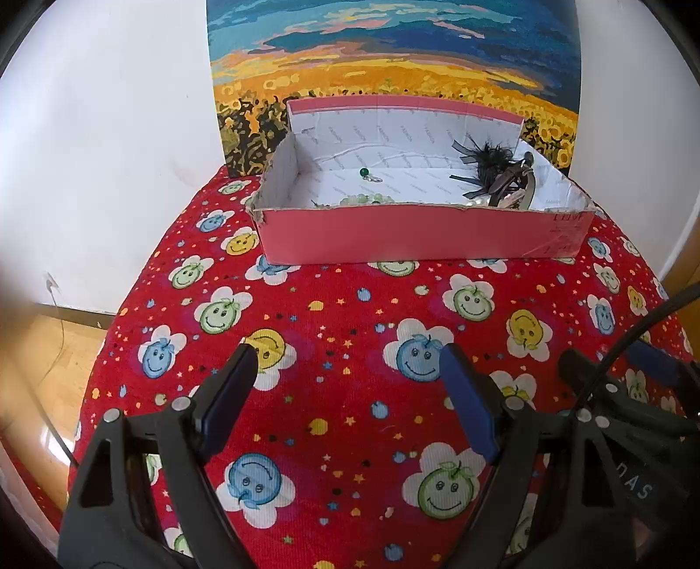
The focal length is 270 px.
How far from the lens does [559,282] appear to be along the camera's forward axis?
16.1 cm

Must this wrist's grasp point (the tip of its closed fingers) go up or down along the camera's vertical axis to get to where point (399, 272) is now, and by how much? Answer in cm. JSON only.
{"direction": "up", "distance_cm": 3.9}

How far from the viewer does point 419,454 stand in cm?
10.0

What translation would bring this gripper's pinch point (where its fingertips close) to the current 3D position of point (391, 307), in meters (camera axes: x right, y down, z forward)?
(0.027, -0.018, 0.027)

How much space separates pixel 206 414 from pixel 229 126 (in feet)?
1.055

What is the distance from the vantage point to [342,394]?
0.125 meters

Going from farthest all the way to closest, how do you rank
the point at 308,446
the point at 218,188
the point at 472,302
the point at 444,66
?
the point at 218,188 > the point at 444,66 > the point at 472,302 > the point at 308,446

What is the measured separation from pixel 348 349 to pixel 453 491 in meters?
0.092

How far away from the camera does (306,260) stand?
0.600ft

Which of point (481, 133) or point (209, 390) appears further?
point (481, 133)

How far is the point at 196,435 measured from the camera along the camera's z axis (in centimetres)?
6.1

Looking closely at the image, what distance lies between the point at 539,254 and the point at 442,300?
104 millimetres

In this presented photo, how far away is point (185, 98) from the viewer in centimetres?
27.2

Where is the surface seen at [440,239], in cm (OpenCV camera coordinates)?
(6.2, -2.6, 16.6)

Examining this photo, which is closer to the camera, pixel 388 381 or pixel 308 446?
pixel 308 446

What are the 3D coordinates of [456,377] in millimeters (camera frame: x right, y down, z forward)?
(42, 37, 92)

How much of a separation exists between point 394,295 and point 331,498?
120 millimetres

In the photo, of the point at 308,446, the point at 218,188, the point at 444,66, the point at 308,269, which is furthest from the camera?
the point at 218,188

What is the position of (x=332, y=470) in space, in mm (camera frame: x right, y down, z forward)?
(-6, 85, 98)

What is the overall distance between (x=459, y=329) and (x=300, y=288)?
0.102 m

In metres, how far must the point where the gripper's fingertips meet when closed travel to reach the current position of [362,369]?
0.015

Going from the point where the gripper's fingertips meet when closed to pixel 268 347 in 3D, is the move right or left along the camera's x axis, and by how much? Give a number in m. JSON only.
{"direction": "left", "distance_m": 0.043}

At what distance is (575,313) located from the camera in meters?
0.141

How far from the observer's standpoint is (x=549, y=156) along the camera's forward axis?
0.867ft

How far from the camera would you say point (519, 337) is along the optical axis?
136 mm

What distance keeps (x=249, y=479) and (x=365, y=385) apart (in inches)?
2.97

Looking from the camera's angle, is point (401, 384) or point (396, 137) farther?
point (396, 137)
